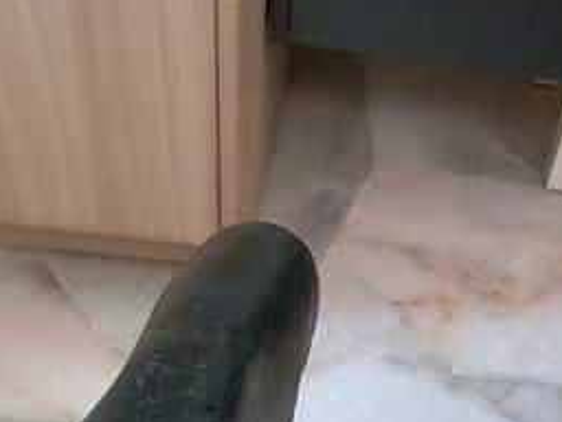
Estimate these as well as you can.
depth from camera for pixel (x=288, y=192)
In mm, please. 1077
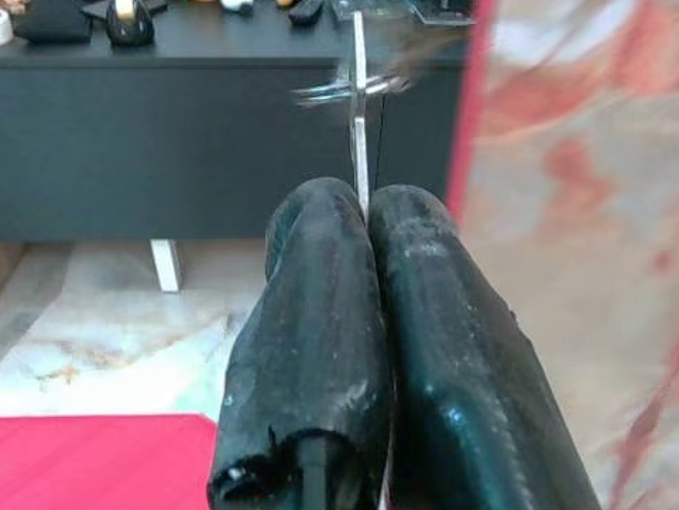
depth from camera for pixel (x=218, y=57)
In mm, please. 826
